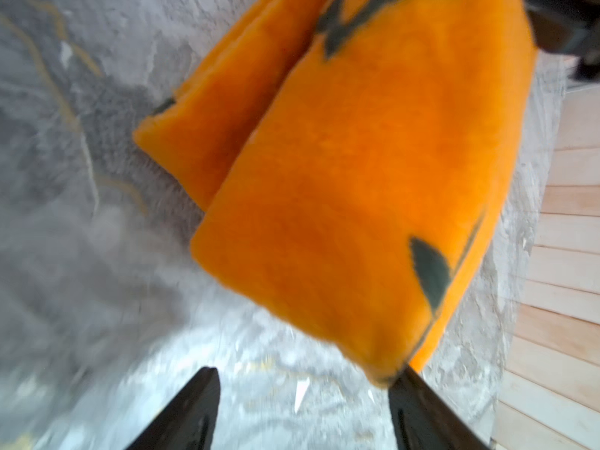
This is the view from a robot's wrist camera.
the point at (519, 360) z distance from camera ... 0.47 meters
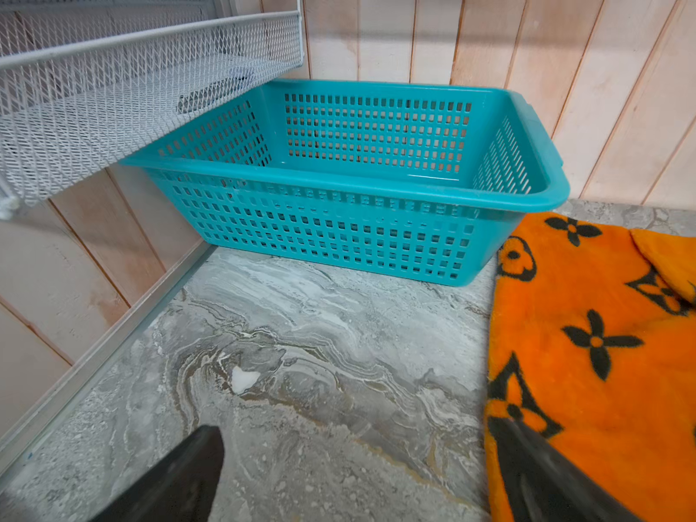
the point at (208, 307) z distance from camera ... 0.26 meters
